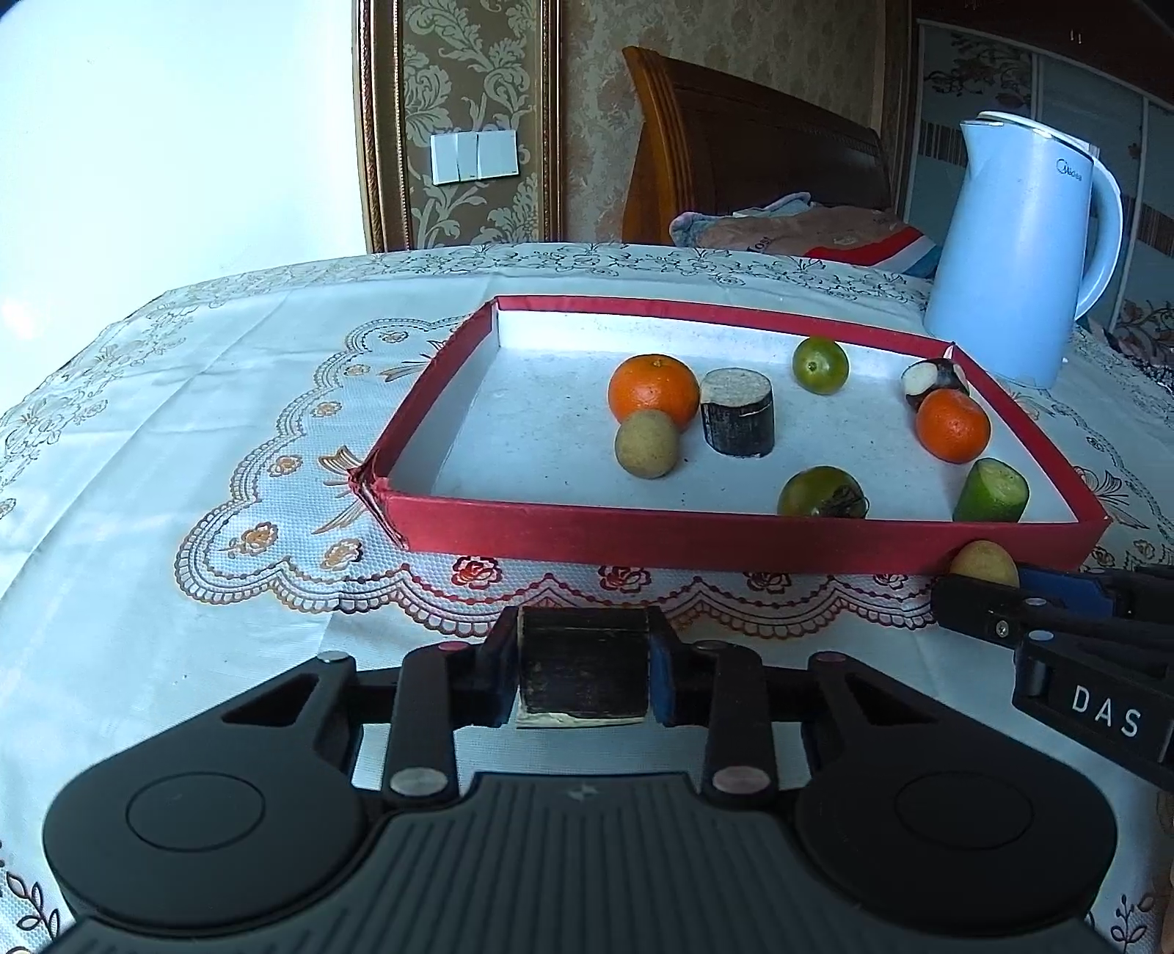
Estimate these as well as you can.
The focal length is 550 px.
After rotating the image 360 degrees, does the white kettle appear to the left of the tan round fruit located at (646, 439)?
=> no
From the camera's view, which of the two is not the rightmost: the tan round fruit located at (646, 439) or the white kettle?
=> the tan round fruit
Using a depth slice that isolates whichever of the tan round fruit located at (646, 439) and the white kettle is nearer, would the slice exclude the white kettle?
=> yes
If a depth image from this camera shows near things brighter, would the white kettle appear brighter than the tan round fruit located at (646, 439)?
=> no
